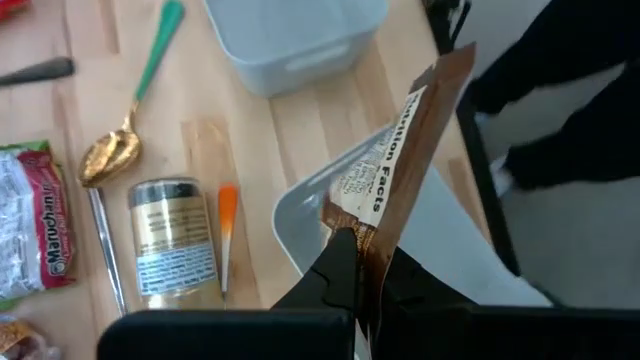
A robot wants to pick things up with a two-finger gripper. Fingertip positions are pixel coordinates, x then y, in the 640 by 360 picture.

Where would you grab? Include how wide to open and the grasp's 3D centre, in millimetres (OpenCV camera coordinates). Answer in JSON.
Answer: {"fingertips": [[132, 254], [226, 236]], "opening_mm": 75, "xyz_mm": [-117, 51, 265]}

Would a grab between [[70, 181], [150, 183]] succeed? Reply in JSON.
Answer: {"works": false, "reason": "blocked"}

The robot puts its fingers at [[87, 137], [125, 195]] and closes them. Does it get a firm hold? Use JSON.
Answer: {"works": true}

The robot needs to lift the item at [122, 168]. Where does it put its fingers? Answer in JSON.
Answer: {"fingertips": [[84, 150], [146, 170]]}

